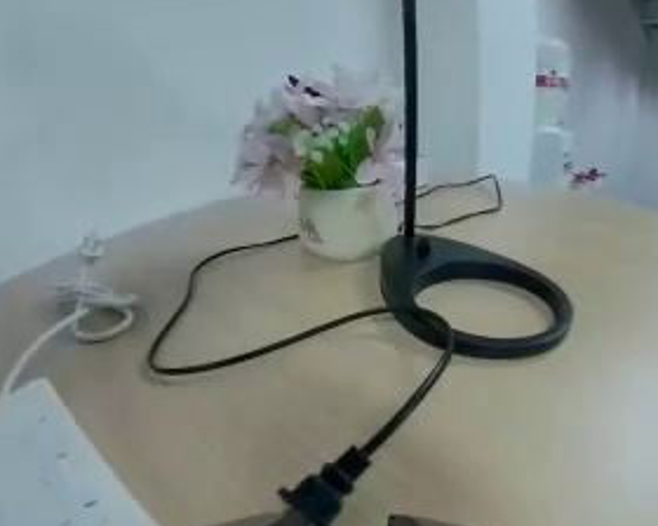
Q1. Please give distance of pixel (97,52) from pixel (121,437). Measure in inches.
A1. 29.8 inches

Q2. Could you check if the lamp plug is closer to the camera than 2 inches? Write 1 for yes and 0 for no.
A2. 0

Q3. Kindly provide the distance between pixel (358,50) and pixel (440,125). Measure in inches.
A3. 14.3 inches

